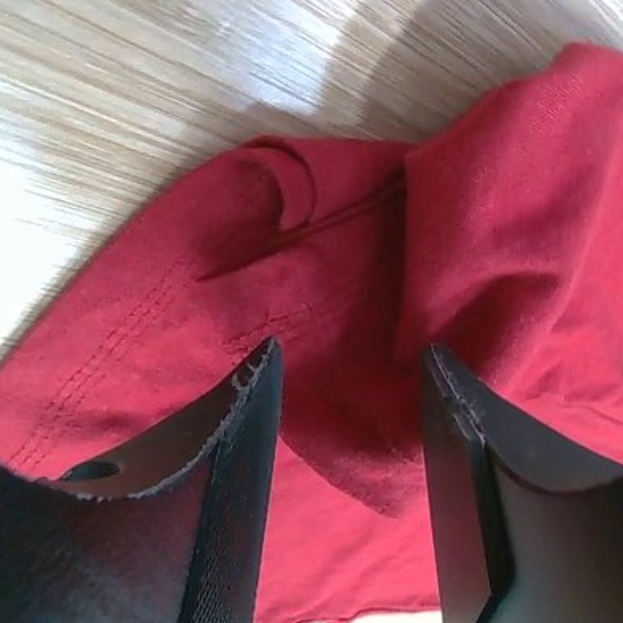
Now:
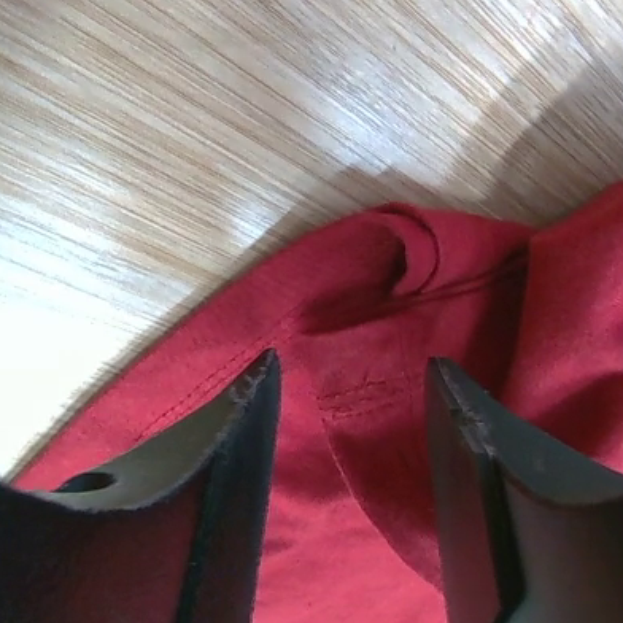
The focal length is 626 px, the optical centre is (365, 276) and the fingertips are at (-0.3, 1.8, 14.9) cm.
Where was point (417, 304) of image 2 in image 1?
[306, 235]
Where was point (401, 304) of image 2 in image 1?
[290, 237]
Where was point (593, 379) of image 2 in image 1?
[479, 285]
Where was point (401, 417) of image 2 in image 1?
[309, 349]
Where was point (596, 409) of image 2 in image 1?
[486, 314]
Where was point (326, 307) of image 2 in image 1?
[215, 250]
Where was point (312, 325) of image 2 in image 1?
[204, 270]
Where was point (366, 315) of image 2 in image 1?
[257, 253]
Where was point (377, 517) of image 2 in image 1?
[299, 446]
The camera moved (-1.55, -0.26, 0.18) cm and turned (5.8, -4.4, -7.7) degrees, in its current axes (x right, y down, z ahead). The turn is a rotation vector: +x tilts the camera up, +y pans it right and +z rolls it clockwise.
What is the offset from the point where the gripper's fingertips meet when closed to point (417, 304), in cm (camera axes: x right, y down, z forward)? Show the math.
Match in image 1: (306, 235)
Lens distortion: small
With the camera's turn undone = (306, 235) rotated by (-5.8, 4.4, 7.7) degrees = (356, 294)
Shift in x = 356 - 417 = -61 px
Pixels from centre = 356 - 365 = -9 px
Depth = (focal length * move right - pixels from centre * move ahead) / shift = (626 * (-1.55) - (-9) * 0.18) / (-61) = (-970.3 - (-1.62)) / (-61) = -968.68 / (-61) = 15.9 cm
Right of the camera = (x - centre x) * depth / focal length = (417 - 365) * 15.9 / 626 = 1.3 cm
Down from the camera = (y - centre y) * depth / focal length = (304 - 276) * 15.9 / 626 = 0.7 cm
Offset = (right, down, depth) - fingertips = (1.3, 0.7, 15.9) - (-0.3, 1.8, 14.9) = (1.6, -1.1, 1.0) cm
Between the fingers? maybe
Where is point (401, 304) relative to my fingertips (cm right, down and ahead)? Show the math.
Match in image 1: (290, 237)
Lens distortion: small
With the camera's turn undone = (290, 237) rotated by (-5.8, 4.4, 7.7) degrees = (340, 294)
Shift in x = 340 - 401 = -61 px
Pixels from centre = 340 - 365 = -25 px
Depth = (focal length * move right - pixels from centre * move ahead) / shift = (626 * (-1.55) - (-25) * 0.18) / (-61) = (-970.3 - (-4.5)) / (-61) = -965.8 / (-61) = 15.8 cm
Right of the camera = (x - centre x) * depth / focal length = (401 - 365) * 15.8 / 626 = 0.9 cm
Down from the camera = (y - centre y) * depth / focal length = (304 - 276) * 15.8 / 626 = 0.7 cm
Offset = (right, down, depth) - fingertips = (0.9, 0.7, 15.8) - (-0.3, 1.8, 14.9) = (1.2, -1.1, 0.9) cm
Between the fingers? maybe
